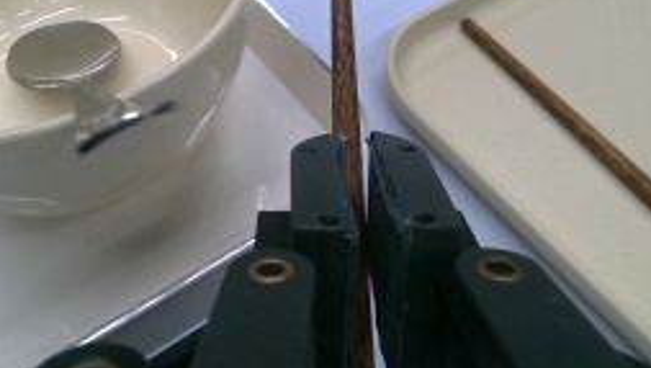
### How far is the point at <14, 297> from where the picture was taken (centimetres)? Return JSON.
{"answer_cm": 15.4}

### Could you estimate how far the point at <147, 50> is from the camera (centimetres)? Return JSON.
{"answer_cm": 19.3}

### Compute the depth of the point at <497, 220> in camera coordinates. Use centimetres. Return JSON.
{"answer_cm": 17.6}

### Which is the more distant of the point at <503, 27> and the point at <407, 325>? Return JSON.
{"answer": "point at <503, 27>"}

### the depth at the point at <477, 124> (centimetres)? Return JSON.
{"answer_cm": 19.3}

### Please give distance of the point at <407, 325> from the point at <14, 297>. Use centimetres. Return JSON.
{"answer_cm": 12.4}

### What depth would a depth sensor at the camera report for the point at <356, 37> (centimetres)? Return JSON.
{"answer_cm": 21.9}

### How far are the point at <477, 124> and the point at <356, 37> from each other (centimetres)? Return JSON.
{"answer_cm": 6.1}

